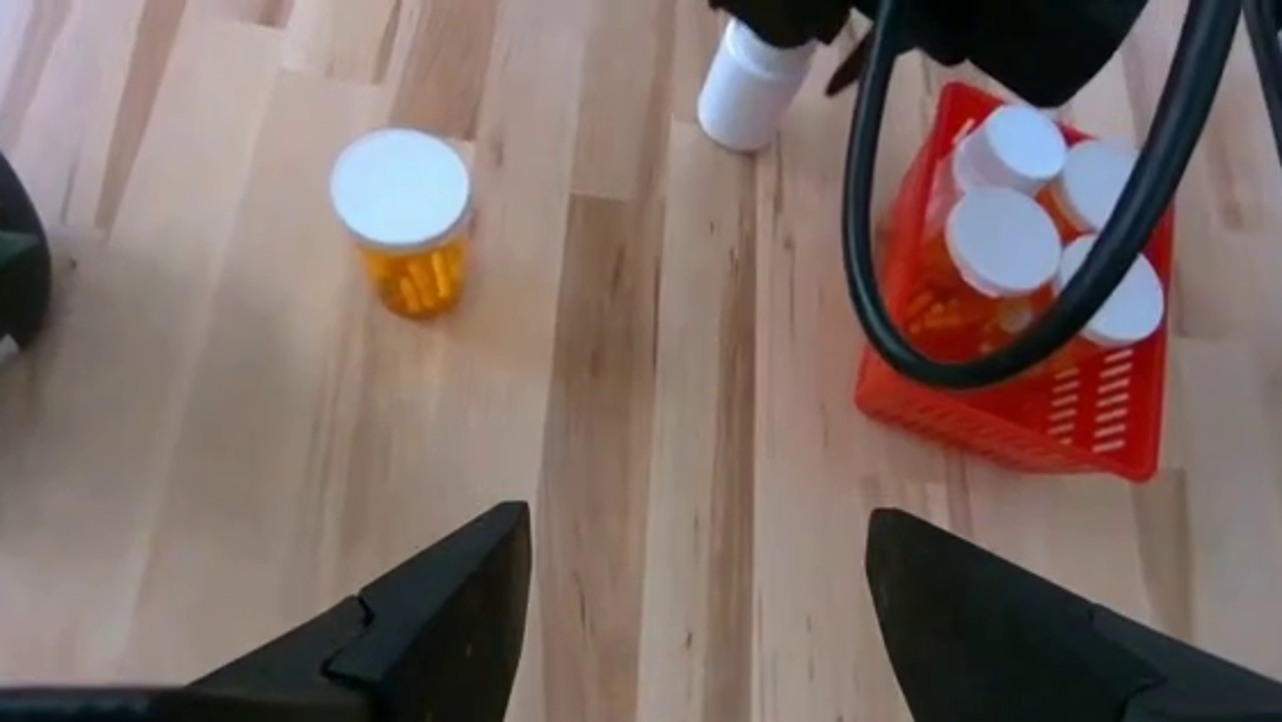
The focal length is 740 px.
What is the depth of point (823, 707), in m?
0.284
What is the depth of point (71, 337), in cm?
27.5
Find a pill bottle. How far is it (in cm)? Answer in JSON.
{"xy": [401, 174], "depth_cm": 24.7}
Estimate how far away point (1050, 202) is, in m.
0.299
